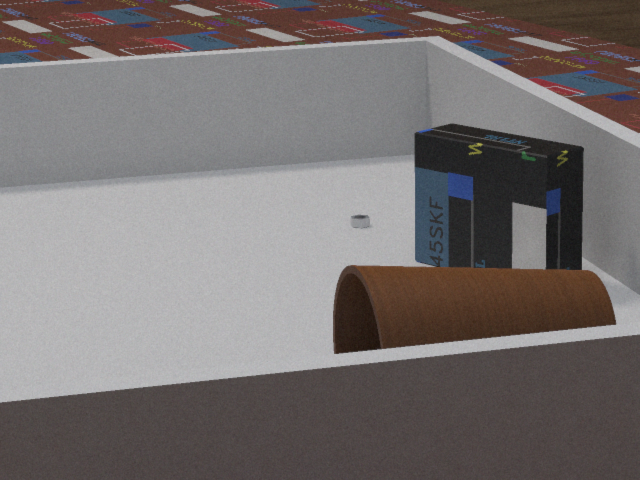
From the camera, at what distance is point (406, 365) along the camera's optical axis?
26.73 inches

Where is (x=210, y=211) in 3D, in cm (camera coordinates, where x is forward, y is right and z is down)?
(116.3, -6.2, -1.6)

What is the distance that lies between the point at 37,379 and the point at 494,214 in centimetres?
25.2

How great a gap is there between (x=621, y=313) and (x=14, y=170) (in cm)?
42.5

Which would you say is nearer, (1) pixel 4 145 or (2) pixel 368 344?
(2) pixel 368 344

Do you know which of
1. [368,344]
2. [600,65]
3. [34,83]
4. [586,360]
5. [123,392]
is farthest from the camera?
[600,65]

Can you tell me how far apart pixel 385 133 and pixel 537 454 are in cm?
60.1

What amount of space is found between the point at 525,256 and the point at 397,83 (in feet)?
0.990

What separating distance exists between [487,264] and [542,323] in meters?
0.237

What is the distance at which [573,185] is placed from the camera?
99.7 cm

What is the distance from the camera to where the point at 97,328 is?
3.133ft

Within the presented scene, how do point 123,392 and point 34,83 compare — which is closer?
point 123,392

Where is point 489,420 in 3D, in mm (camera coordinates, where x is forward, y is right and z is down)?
(692, 57, 61)

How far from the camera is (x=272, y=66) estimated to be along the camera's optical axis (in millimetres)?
1254

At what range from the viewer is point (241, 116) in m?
1.256

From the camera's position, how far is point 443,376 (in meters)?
0.683

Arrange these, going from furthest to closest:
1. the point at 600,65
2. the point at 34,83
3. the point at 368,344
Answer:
the point at 600,65
the point at 34,83
the point at 368,344

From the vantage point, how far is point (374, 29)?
177.7 centimetres

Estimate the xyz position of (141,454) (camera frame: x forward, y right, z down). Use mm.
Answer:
(661, -58, 69)

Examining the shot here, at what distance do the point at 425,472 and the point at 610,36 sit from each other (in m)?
3.876

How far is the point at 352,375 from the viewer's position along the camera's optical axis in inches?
26.56

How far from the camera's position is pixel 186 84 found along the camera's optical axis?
1242 millimetres

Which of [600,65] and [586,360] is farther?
[600,65]
